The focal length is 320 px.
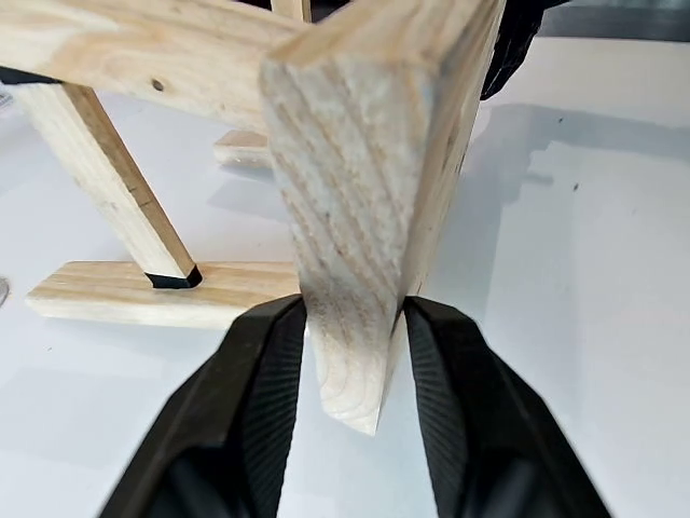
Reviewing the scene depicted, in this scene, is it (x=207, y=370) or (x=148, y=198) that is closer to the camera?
(x=207, y=370)

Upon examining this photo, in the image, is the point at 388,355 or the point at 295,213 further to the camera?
the point at 388,355

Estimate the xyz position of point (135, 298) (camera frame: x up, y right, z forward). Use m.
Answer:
(-0.009, -0.128, 0.193)

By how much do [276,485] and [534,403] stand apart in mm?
56

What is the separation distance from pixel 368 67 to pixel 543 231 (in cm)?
21.9

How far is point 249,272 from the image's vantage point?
19.4 centimetres

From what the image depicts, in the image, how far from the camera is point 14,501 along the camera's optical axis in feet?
0.472

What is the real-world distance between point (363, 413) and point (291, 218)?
0.310ft

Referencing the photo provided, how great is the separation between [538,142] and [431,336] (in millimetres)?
312

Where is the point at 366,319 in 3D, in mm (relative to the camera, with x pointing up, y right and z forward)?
(-11, 4, 94)

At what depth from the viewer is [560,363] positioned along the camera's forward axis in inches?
6.62

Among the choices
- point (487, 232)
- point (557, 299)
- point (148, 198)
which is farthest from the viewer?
point (487, 232)

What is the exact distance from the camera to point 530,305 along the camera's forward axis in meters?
0.192

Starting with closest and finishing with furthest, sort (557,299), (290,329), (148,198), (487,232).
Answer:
1. (290,329)
2. (148,198)
3. (557,299)
4. (487,232)

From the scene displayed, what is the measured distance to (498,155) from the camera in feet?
0.974

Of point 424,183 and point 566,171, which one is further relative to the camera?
point 566,171

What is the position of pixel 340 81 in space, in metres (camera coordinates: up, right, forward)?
(0.036, -0.002, 0.059)

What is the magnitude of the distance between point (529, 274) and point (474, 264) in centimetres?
3.3

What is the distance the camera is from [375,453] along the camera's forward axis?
147 mm

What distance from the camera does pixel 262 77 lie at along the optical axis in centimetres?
6.2

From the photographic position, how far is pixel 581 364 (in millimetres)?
167

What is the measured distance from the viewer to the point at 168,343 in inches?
7.69

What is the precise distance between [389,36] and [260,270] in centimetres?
15.1
